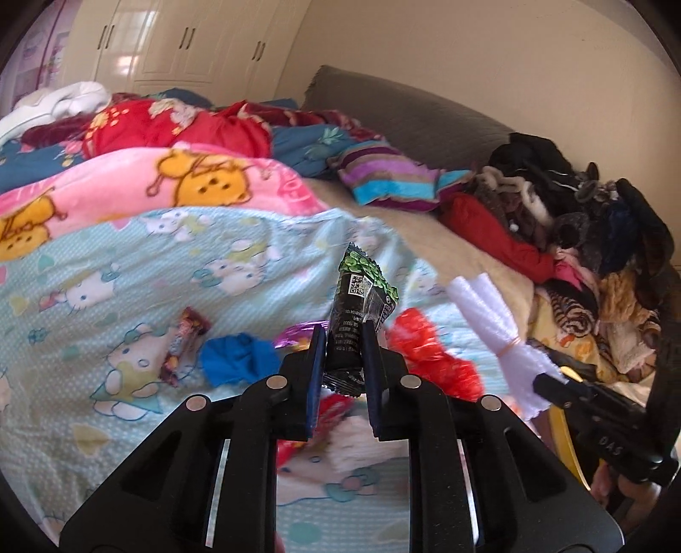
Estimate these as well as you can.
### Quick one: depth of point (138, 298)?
Roughly 22.7 centimeters.

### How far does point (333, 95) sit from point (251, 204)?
Around 179.4 centimeters.

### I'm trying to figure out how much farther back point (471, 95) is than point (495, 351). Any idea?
Depth difference is 114.4 centimeters.

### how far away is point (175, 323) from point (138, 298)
Best guess: 6.4 centimeters.

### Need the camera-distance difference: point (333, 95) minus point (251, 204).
Point (333, 95) sits 127.0 centimeters further back.

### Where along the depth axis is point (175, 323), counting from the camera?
It's 22.1 centimeters away.

